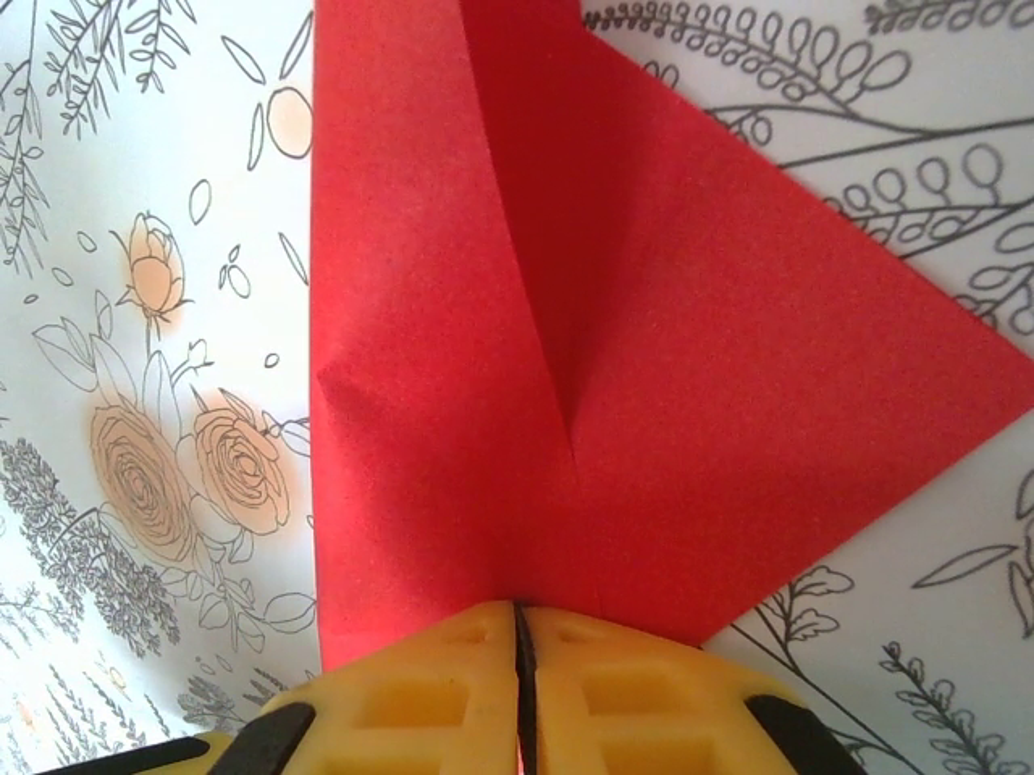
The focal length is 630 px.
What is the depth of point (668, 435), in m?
0.07
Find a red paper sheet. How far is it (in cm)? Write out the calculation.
Location: (622, 380)
Opposite edges: (312, 333), (992, 333)
Span in the image = 992 - 312 = 680 px
Actual span ~ 8.0 cm
Distance from the camera = focal length * actual span / span in the image = 630 * 8.0 / 680 = 7.4 cm
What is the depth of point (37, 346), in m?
0.15
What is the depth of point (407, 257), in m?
0.08
